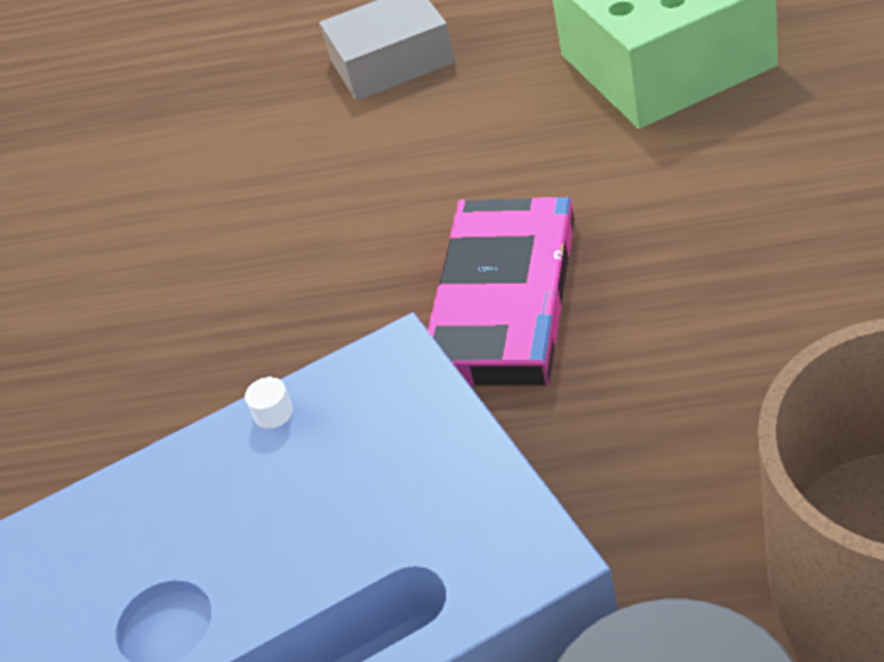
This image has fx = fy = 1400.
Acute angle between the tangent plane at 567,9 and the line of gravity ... 1 degree
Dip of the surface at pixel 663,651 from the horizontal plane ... 0 degrees
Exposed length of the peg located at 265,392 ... 9 millimetres
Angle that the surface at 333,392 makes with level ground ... 0 degrees
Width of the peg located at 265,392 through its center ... 11 millimetres
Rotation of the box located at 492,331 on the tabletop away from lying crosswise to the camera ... 80 degrees
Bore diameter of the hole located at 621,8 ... 10 millimetres
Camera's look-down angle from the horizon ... 45 degrees
